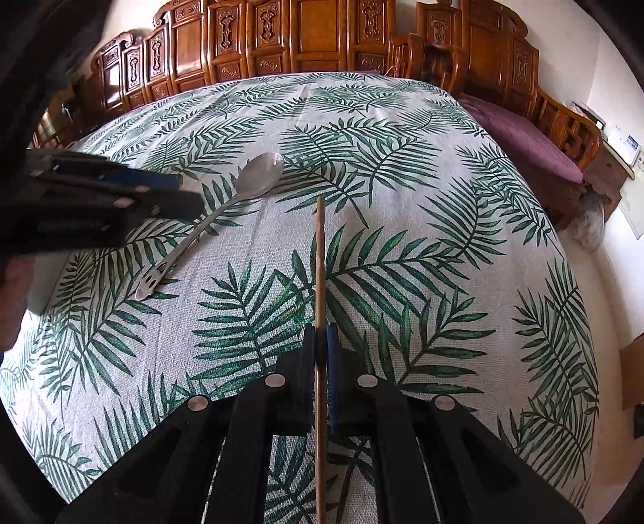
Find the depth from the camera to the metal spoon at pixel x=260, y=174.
around 19.3 centimetres
